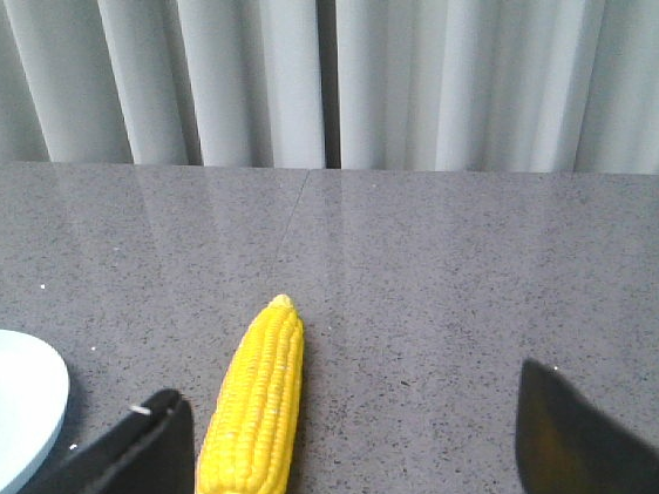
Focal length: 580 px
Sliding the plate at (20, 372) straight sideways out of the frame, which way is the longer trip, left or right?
Right.
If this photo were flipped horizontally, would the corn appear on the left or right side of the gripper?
Right.
